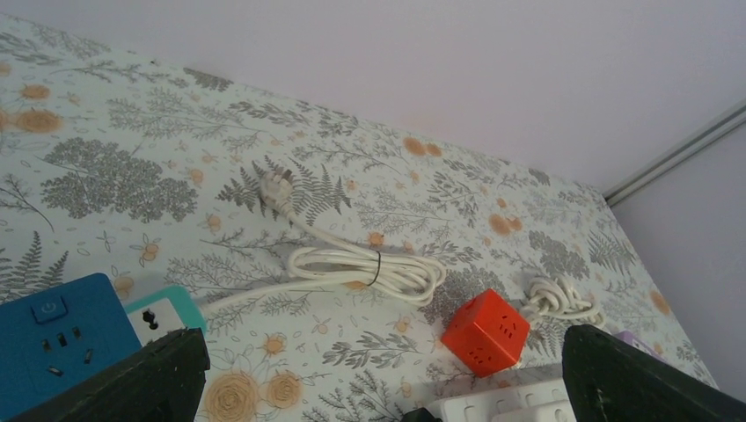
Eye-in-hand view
**A robot computes the horizontal offset from the dark blue cube adapter near x=69, y=333 to the white power strip near x=480, y=404 in image pixels, with x increasing rightward. Is that offset negative or positive?**
positive

**After rotating the picture a whole turn, is the dark blue cube adapter near x=69, y=333 on the left or right of the white power strip near x=480, y=404?**
left

**If depth is the z coordinate along the optical axis, pointing away from the lens, is the depth of the white power strip near x=480, y=404 lower than that of the dark blue cube adapter near x=69, y=333?**
no

